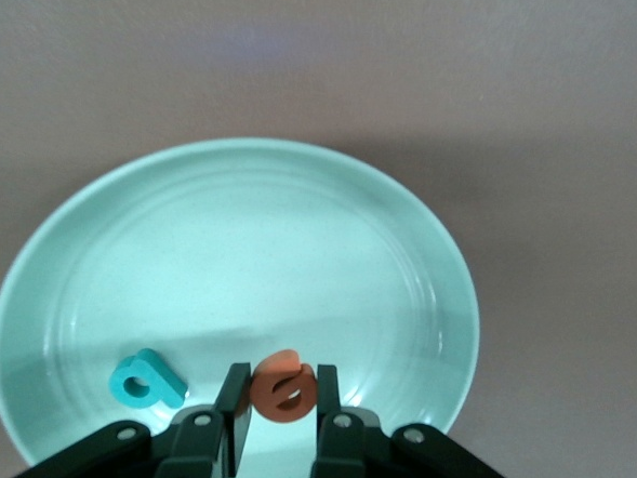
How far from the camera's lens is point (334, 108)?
0.549 ft

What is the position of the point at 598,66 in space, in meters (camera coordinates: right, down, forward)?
(0.119, -0.073, 0.178)

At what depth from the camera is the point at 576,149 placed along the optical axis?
18.9 cm

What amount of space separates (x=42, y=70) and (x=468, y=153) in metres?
0.169

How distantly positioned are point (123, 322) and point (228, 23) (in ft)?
0.425

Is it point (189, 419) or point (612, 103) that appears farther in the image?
point (612, 103)

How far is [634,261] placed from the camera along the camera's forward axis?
0.215m

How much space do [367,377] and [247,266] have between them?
0.277 feet

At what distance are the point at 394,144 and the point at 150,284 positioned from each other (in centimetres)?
11.9

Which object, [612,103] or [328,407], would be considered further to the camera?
[612,103]

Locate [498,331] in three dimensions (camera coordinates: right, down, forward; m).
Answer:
(0.093, 0.048, 0.217)

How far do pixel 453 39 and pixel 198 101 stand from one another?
0.338ft

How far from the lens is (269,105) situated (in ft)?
0.535

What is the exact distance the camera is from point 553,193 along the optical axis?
19.5 cm

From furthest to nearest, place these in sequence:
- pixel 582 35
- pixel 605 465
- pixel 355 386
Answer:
pixel 605 465 → pixel 355 386 → pixel 582 35

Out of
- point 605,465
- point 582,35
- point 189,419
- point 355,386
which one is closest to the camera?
point 189,419

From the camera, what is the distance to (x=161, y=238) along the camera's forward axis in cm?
17.0

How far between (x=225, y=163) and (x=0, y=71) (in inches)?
3.32

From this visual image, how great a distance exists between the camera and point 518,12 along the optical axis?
0.543 feet

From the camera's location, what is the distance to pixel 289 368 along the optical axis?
148mm

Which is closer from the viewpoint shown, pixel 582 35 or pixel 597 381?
pixel 582 35

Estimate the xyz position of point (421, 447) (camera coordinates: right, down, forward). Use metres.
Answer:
(0.026, 0.052, 0.105)

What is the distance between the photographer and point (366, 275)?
0.190 m
